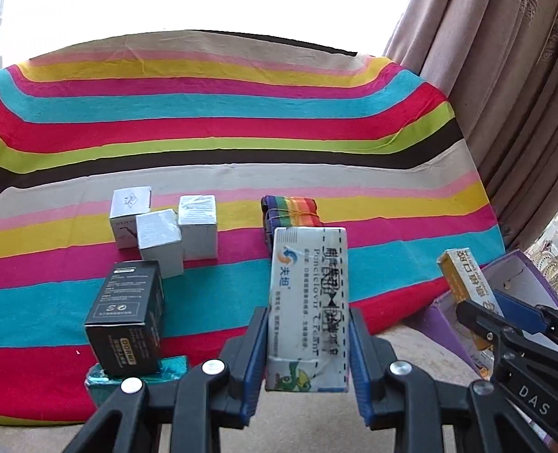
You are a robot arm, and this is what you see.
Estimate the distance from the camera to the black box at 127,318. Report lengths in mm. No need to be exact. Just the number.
130
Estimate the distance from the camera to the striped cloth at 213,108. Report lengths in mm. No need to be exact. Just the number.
482
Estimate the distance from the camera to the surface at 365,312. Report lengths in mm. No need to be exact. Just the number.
237
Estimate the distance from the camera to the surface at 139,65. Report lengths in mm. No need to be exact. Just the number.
440
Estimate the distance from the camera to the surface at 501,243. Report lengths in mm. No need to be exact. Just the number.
380
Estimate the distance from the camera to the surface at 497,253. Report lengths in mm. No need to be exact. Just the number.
364
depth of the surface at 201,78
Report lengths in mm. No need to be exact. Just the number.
490
